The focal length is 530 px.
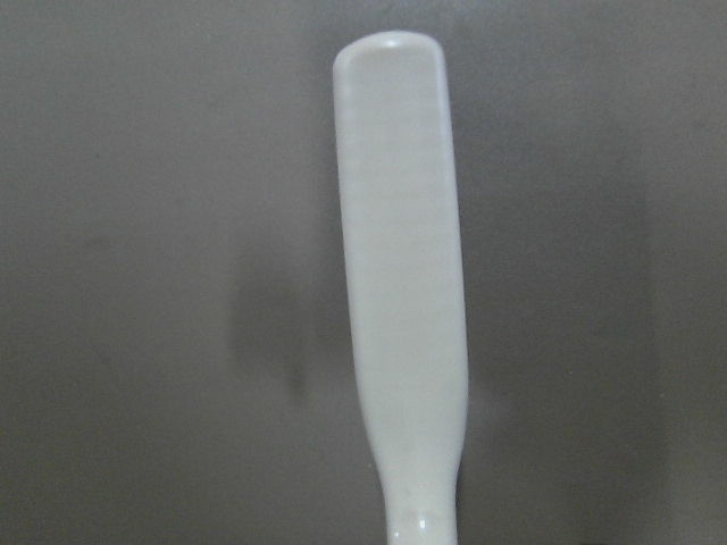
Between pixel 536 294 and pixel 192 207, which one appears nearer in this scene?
pixel 536 294

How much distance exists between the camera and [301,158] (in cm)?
25.1

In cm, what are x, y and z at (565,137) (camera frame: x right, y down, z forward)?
(8.8, -5.9, 23.2)

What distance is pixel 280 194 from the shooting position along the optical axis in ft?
0.83

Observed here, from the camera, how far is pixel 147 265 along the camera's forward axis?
10.43 inches

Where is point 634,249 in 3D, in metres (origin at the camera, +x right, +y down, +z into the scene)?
(0.117, -0.009, 0.228)

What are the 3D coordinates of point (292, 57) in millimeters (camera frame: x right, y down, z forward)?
(-35, -102, 251)

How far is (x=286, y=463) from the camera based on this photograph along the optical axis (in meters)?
0.25

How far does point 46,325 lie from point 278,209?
5.52 inches

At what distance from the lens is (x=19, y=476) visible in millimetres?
277

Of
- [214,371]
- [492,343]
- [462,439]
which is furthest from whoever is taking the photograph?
[214,371]

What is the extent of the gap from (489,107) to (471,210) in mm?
47

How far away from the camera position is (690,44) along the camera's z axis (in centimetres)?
22.3

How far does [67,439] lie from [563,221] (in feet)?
0.88

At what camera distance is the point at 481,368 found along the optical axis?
0.782 feet

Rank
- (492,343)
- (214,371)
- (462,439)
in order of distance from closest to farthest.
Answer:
(462,439) < (492,343) < (214,371)

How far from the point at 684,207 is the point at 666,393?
80 mm

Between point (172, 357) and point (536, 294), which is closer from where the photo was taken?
point (536, 294)

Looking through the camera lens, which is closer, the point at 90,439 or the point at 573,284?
the point at 573,284

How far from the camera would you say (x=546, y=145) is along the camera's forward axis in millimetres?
233

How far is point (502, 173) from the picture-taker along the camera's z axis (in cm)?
23.6

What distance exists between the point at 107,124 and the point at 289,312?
0.14m

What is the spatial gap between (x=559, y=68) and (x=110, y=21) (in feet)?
0.73
